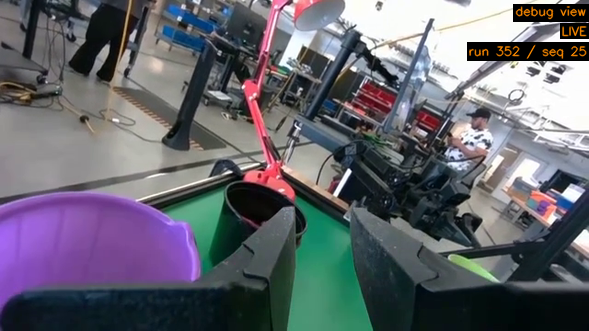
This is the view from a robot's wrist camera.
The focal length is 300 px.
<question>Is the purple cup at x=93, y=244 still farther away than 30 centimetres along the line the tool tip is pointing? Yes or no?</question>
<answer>No.</answer>
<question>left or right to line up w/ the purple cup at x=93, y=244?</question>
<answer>left</answer>
